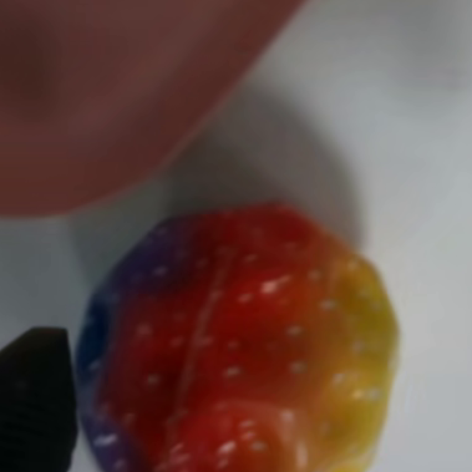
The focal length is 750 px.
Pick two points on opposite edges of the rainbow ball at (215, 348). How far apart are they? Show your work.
True size ≈ 6.2 cm
Opposite edges: (77, 348), (397, 348)
Size in pixels = 397 - 77 = 320 px
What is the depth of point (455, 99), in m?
0.161
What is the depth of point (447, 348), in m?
0.181
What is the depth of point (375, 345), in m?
0.142
